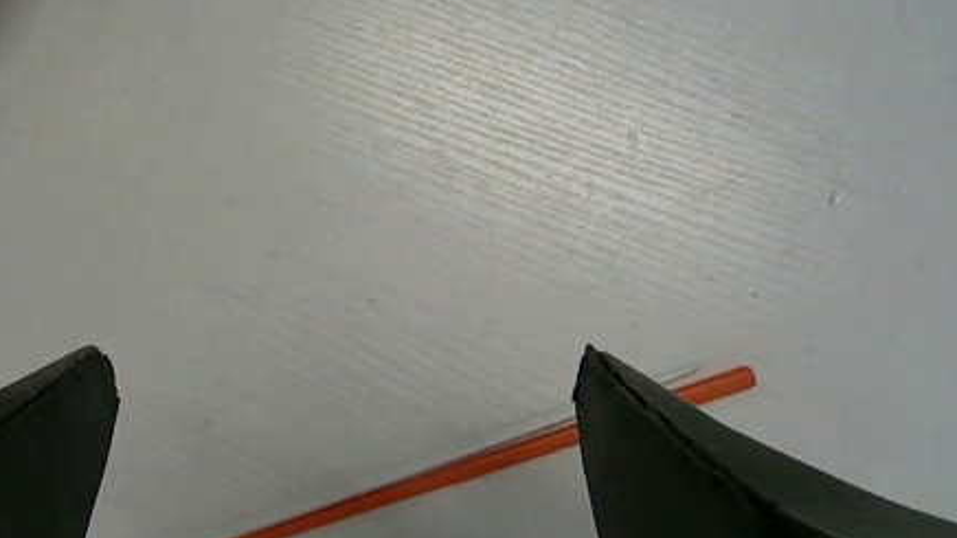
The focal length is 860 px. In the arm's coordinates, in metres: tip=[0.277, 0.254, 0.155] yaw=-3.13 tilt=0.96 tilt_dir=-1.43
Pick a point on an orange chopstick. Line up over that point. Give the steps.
Orange chopstick: pixel (718, 385)
Going straight down, the gripper lands at: (435, 352)
Error right in the image ≈ 0.090 m
Error up in the image ≈ -0.009 m
Image right, in the arm's axes = (cos(yaw), sin(yaw)) = (cos(-3.13), sin(-3.13)) = (-1.000, -0.012)
Image up, in the arm's axes = (-sin(yaw), cos(yaw)) = (0.012, -1.000)
Move = error right · image right + error up · image up = 0.090 · (-1.000, -0.012) + (-0.009) · (0.012, -1.000) = (-0.090, 0.008) m
Goal = tip + move = (0.277, 0.254) + (-0.090, 0.008) = (0.187, 0.262) m
Distance to move = √((-0.090)² + 0.008²) = 0.090 m
Lined up to begin with (within 0.02 m)? 0.090 ≥ 0.02, so no
